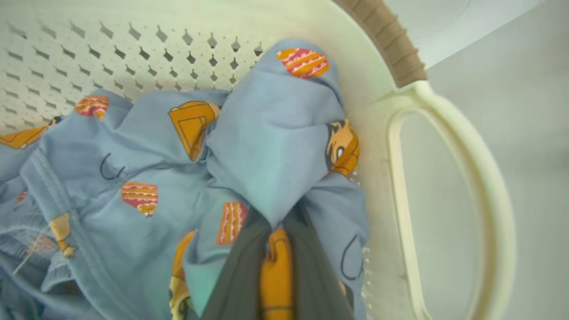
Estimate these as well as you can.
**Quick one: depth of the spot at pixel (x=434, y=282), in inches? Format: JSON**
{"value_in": 9.2}

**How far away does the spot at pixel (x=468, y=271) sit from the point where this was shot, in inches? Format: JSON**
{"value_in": 9.5}

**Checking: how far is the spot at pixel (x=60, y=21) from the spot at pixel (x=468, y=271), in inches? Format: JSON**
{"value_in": 15.4}

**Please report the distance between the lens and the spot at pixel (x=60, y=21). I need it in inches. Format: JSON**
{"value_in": 3.5}

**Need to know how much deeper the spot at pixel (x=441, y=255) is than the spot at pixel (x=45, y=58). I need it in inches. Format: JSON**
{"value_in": 5.4}

